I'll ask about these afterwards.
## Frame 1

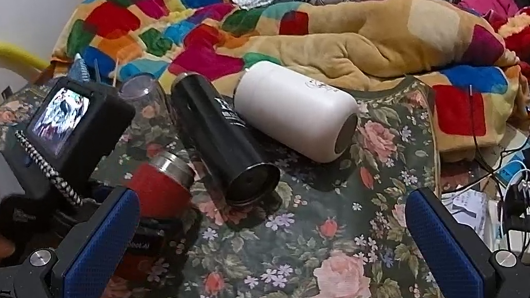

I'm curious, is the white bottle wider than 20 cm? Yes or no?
No

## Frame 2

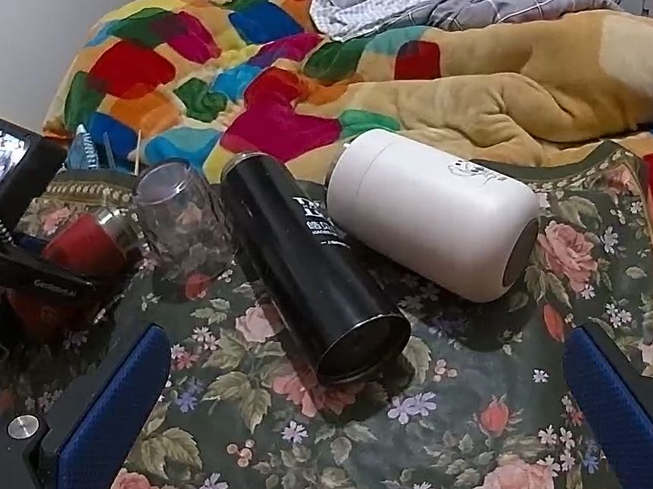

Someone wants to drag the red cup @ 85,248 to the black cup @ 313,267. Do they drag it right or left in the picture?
Right

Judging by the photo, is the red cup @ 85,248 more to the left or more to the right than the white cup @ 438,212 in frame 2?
Left

